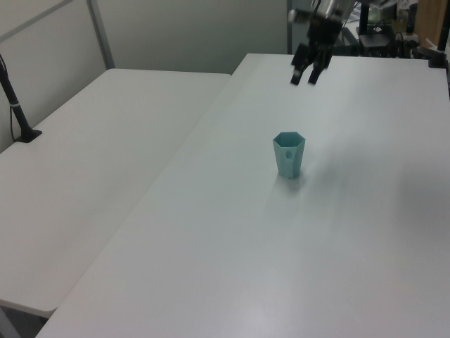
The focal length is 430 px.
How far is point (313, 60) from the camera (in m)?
1.05
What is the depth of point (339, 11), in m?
0.99
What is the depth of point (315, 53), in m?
1.05
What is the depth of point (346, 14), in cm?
100.4
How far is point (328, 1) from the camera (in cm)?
98.8
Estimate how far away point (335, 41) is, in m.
1.04
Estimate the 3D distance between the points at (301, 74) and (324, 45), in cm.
9.7
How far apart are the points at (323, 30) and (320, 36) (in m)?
0.01
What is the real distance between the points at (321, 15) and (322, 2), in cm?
3.1
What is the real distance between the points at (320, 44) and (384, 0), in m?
0.19
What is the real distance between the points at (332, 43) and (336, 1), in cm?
9.8
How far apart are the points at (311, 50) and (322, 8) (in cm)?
9.6
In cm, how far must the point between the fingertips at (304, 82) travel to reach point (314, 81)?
4.3
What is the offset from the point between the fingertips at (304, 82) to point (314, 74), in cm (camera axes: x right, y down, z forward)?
3.2, -2.5, 2.3
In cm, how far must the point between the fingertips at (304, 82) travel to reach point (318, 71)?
5.3
